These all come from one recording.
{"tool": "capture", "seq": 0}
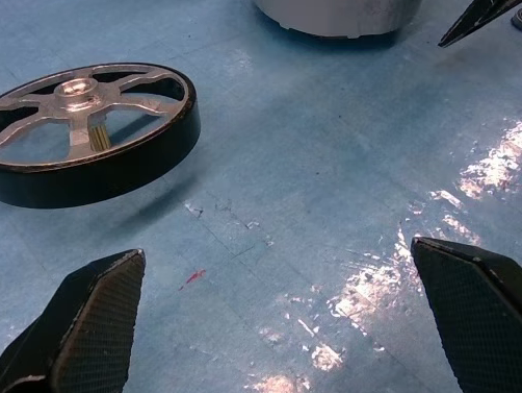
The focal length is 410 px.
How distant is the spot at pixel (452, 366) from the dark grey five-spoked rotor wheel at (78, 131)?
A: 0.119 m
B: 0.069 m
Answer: A
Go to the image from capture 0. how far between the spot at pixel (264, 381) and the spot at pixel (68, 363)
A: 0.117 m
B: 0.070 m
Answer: B
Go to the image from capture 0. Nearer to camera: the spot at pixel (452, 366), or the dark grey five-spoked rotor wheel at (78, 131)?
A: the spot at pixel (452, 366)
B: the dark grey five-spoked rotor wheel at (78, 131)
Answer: A
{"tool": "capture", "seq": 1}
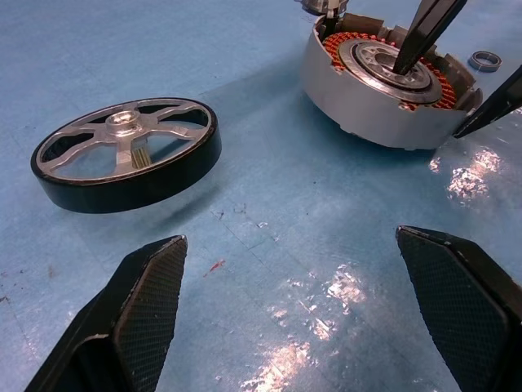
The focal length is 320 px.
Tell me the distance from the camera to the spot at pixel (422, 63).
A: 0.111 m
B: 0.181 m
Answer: B
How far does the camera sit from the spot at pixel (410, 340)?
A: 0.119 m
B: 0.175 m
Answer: A
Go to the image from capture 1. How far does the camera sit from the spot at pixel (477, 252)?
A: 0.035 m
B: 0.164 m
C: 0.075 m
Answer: C
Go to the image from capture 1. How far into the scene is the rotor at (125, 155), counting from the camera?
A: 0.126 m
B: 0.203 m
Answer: A
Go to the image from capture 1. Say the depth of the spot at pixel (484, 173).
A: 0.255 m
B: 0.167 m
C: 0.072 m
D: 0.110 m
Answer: B
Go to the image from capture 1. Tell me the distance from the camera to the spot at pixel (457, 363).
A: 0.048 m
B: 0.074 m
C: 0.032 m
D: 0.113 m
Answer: B
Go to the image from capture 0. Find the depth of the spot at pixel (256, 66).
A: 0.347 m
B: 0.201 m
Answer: B
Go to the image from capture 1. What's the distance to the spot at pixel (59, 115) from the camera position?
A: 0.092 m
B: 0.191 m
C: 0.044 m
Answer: B
